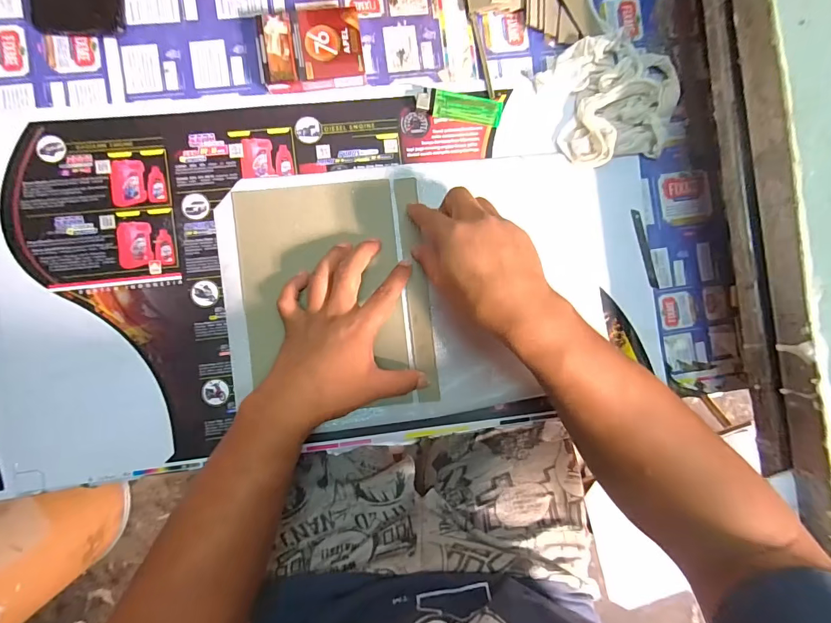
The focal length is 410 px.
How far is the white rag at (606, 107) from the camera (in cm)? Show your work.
Opposite edges: (535, 87), (680, 87)
True size ≈ 13.9 cm
Apparent size = 680 - 535 = 145 px
Distance = focal length * true size / apparent size = 410 * 13.9 / 145 = 39.3 cm
